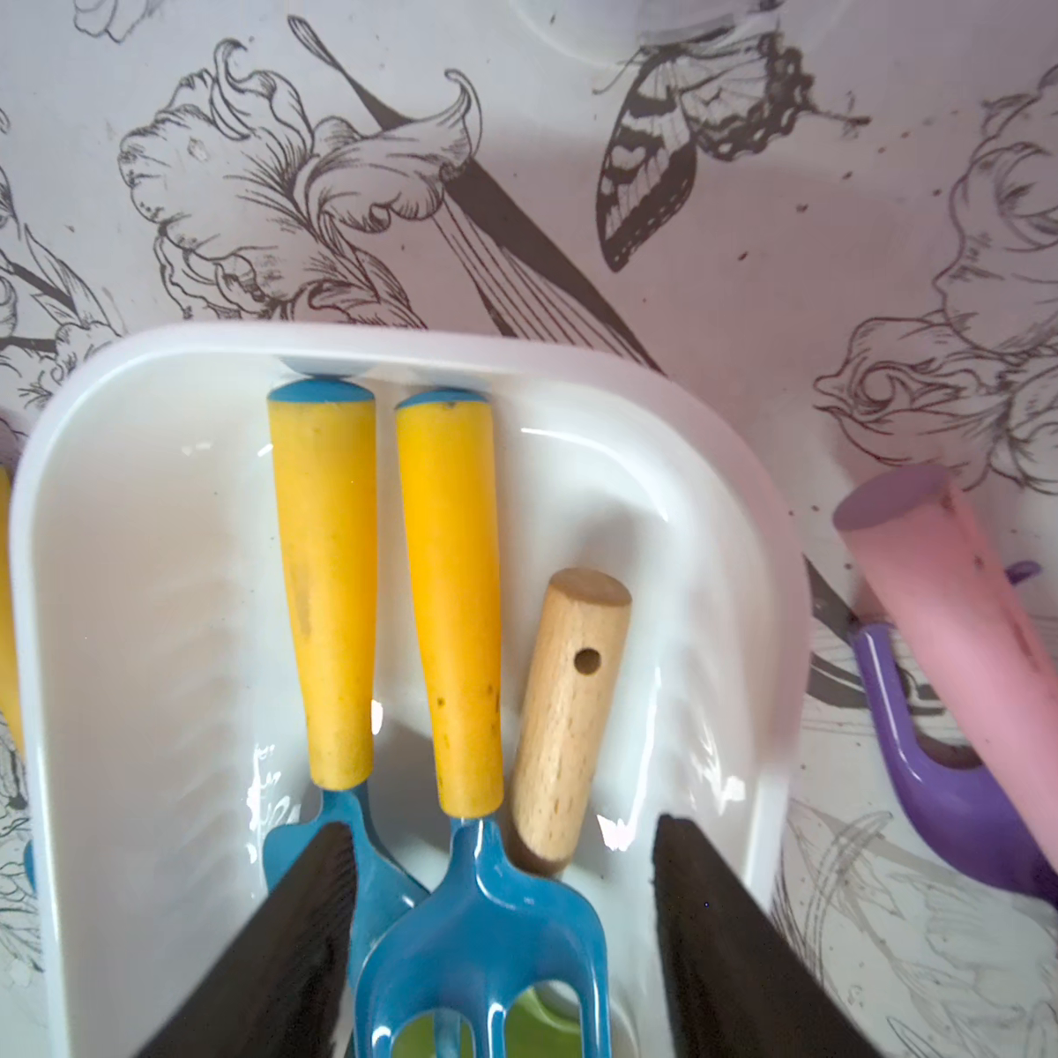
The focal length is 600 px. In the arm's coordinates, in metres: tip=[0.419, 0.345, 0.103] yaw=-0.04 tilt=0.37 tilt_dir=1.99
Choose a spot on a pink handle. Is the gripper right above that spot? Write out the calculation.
Pink handle: pixel (905, 523)
Going straight down, the gripper lands at: (548, 695)
Error right in the image ≈ 0.076 m
Error up in the image ≈ 0.046 m
Image right, in the arm's axes = (cos(yaw), sin(yaw)) = (cos(-0.04), sin(-0.04)) = (0.999, -0.040)
Image up, in the arm's axes = (-sin(yaw), cos(yaw)) = (0.040, 0.999)
Move = error right * image right + error up * image up = 0.076 * (0.999, -0.040) + 0.046 * (0.040, 0.999) = (0.078, 0.043) m
New position = tip + move = (0.419, 0.345) + (0.078, 0.043) = (0.497, 0.388) m
Distance to move = sqrt(0.078^2 + 0.043^2) = 0.089 m
Lined up (within 0.02 m)? 0.089 >= 0.02, so no
